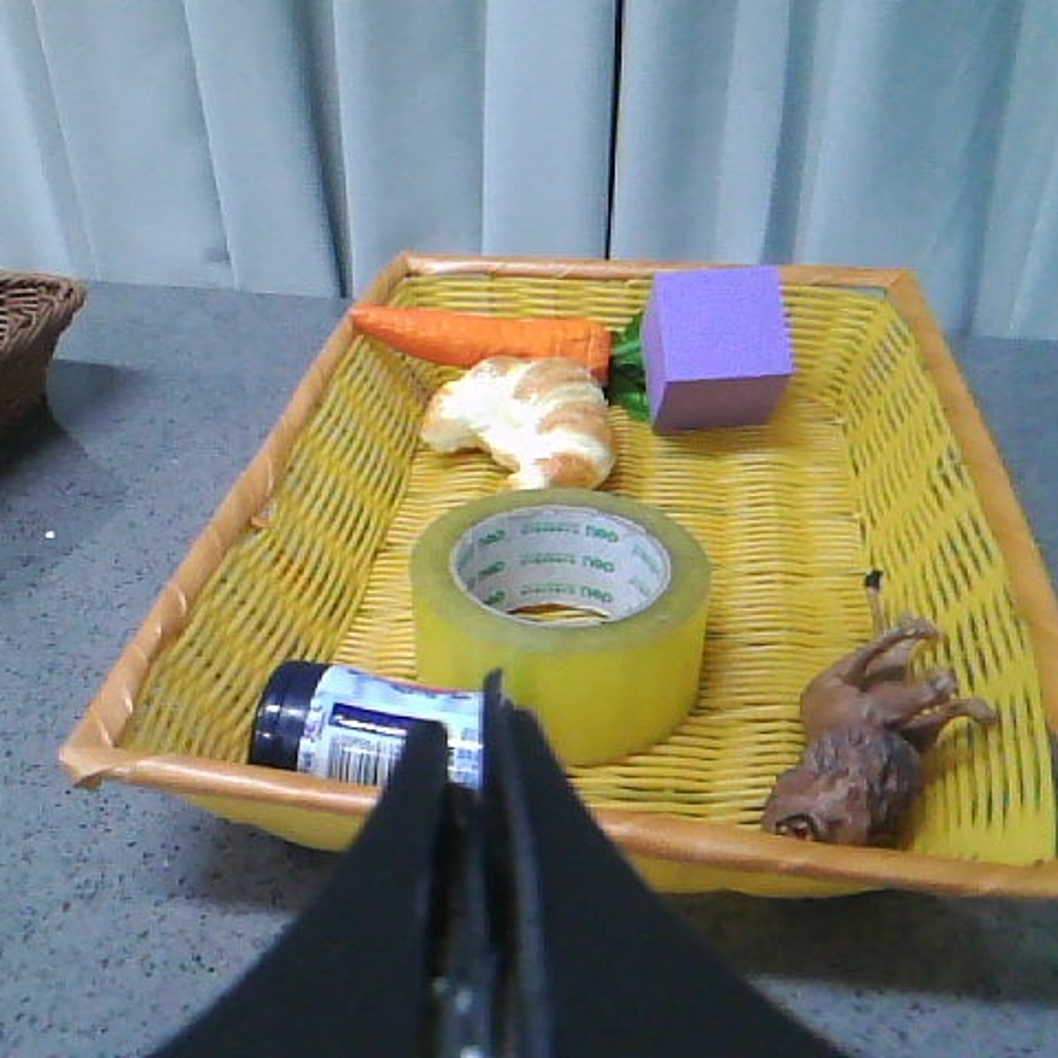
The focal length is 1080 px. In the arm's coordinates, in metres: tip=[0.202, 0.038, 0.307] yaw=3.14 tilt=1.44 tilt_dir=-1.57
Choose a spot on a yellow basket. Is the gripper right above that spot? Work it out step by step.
Yellow basket: at (1023, 662)
Spot straight below the gripper: below the image
Gap right in the image ≈ 0.169 m
Gap up in the image ≈ 0.193 m
Image right, in the arm's axes = (cos(yaw), sin(yaw)) = (cos(3.14), sin(3.14)) = (-1.000, 0.002)
Image up, in the arm's axes = (-sin(yaw), cos(yaw)) = (-0.002, -1.000)
Move = gap right · image right + gap up · image up = 0.169 · (-1.000, 0.002) + 0.193 · (-0.002, -1.000) = (-0.169, -0.193) m
Target = tip + move = (0.202, 0.038) + (-0.169, -0.193) = (0.033, -0.155) m
Length of the move = √((-0.169)² + (-0.193)²) = 0.257 m
Lined up (within 0.02 m)? 0.257 ≥ 0.02, so no
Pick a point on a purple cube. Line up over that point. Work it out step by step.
Purple cube: at (719, 342)
Spot straight below the gripper: below the image
Gap right in the image ≈ 0.117 m
Gap up in the image ≈ 0.406 m
Image right, in the arm's axes = (cos(yaw), sin(yaw)) = (cos(3.14), sin(3.14)) = (-1.000, 0.002)
Image up, in the arm's axes = (-sin(yaw), cos(yaw)) = (-0.002, -1.000)
Move = gap right · image right + gap up · image up = 0.117 · (-1.000, 0.002) + 0.406 · (-0.002, -1.000) = (-0.118, -0.406) m
Target = tip + move = (0.202, 0.038) + (-0.118, -0.406) = (0.084, -0.368) m
Length of the move = √((-0.118)² + (-0.406)²) = 0.423 m
Lined up before moving (within 0.02 m)? 0.423 ≥ 0.02, so no
